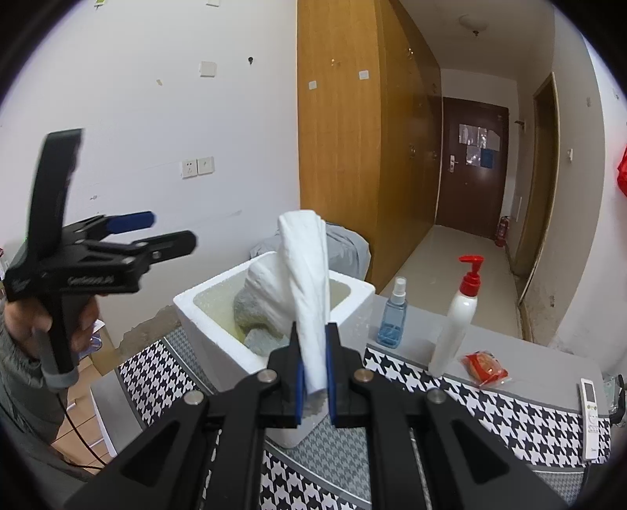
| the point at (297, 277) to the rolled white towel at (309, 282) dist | 0.7 centimetres |
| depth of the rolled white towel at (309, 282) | 12.1 centimetres |
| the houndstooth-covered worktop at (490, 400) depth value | 25.6 centimetres |
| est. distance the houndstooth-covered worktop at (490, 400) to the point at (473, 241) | 327.6 centimetres |
